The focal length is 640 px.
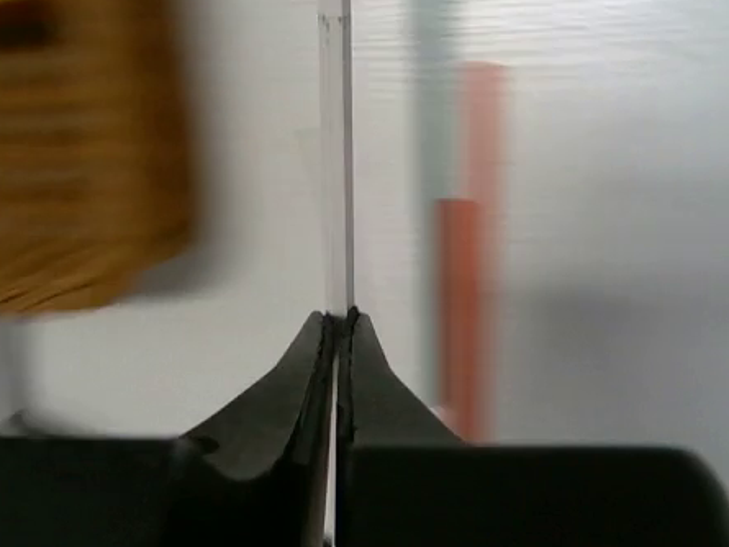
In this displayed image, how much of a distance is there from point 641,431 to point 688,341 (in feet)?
0.137

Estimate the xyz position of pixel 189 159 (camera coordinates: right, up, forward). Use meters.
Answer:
(-0.083, 0.054, 0.304)

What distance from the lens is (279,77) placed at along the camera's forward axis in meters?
0.283

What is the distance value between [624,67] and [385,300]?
0.135m

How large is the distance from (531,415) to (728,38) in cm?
16.0

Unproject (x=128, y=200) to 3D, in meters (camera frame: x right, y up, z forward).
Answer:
(-0.102, 0.031, 0.276)

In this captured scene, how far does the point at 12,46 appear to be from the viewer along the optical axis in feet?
1.044

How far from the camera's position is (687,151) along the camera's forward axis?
22.3cm

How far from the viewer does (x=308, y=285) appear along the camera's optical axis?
0.303 meters

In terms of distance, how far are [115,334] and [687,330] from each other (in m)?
0.291

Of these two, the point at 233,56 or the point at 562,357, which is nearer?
the point at 562,357

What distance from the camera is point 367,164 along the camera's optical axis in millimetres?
276

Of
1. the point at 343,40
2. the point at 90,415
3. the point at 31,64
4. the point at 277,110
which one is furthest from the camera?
the point at 90,415

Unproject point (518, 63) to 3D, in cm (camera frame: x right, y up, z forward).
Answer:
(5.8, 8.0, 24.0)

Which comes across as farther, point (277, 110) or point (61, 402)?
point (61, 402)

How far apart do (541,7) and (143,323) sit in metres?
0.255

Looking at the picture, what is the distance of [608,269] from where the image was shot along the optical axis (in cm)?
24.4

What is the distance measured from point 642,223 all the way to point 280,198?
0.156 metres

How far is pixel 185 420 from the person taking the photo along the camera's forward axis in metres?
0.356

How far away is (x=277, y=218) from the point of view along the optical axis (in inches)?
11.86

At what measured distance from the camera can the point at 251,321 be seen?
0.322 metres

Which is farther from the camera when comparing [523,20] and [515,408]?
[515,408]

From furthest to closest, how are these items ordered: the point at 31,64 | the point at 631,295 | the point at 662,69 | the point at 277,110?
the point at 31,64 > the point at 277,110 > the point at 631,295 > the point at 662,69
